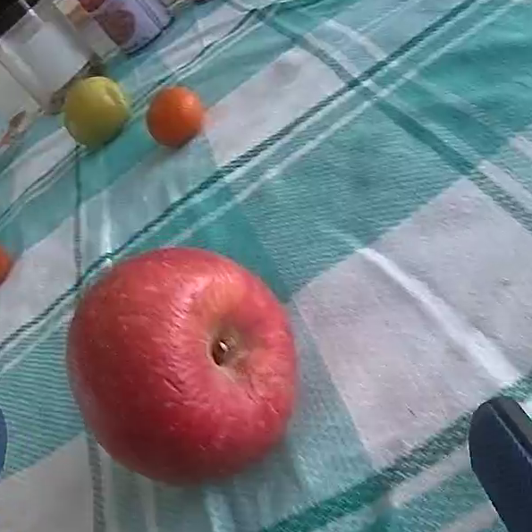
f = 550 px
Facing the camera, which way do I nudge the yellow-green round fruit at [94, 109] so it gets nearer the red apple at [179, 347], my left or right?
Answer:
left
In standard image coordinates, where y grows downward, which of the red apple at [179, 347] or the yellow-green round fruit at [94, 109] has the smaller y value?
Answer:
the yellow-green round fruit
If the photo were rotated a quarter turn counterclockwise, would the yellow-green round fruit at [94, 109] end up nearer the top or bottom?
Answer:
bottom
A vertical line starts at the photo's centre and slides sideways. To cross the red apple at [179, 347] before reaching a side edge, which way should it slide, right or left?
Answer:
left
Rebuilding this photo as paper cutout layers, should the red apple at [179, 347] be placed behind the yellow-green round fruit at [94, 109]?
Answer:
no
